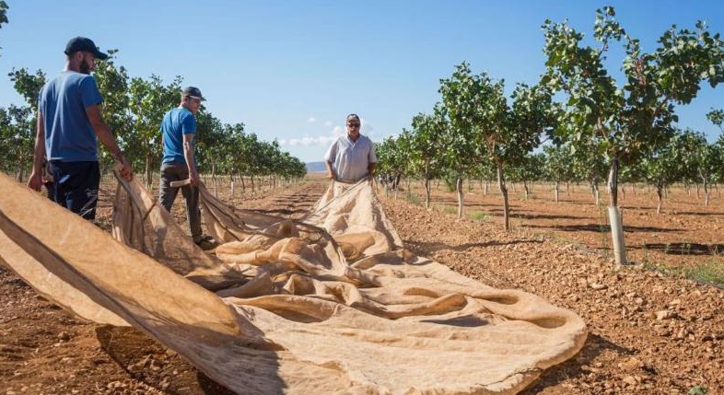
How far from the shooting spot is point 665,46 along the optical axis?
775 centimetres

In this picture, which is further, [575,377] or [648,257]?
[648,257]

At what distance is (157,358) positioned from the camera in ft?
9.50

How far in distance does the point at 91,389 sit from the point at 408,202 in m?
27.8

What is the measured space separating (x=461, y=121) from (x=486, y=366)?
39.3ft

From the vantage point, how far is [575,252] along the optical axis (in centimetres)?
874

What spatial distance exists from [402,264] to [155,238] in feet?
9.62

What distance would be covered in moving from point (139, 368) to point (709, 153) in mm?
34112

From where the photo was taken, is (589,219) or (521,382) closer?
(521,382)

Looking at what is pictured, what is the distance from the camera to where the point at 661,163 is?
26277 mm

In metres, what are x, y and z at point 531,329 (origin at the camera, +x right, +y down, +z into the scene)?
(1.29, 1.00, 3.63)

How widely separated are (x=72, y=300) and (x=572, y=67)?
26.2 ft

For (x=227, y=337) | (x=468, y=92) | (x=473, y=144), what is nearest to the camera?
(x=227, y=337)

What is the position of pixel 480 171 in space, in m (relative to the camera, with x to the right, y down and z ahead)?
(7.73, -1.68, 31.19)

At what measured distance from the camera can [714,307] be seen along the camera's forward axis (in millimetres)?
4996

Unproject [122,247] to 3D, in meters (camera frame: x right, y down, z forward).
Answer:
(-1.39, 0.29, 2.77)

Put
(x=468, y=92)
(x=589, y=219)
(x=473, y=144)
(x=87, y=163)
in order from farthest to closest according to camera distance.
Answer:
(x=589, y=219)
(x=473, y=144)
(x=468, y=92)
(x=87, y=163)

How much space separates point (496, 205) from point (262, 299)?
30325 mm

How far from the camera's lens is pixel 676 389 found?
119 inches

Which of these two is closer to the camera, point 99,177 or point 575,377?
point 575,377

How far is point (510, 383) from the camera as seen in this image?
267 cm

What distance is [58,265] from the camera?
7.95 ft

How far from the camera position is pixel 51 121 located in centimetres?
396
